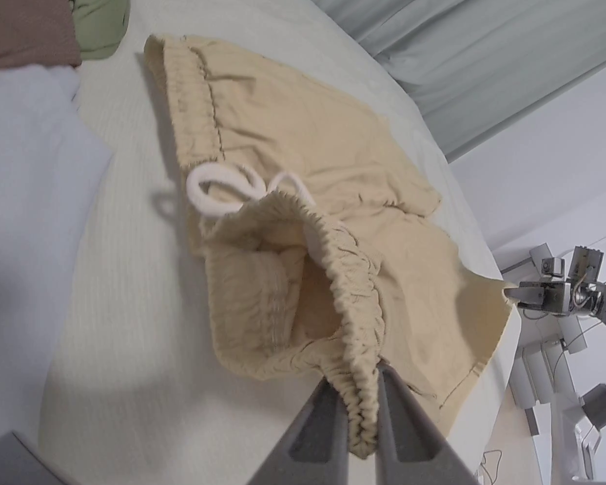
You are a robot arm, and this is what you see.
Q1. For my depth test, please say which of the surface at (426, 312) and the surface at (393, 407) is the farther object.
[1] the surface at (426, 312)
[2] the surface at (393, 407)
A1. 1

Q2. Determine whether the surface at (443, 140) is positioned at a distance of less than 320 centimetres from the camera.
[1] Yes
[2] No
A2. 1

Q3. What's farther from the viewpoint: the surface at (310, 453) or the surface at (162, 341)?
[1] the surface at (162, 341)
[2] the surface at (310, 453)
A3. 1

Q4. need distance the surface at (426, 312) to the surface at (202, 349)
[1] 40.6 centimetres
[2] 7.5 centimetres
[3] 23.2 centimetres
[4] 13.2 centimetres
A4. 3

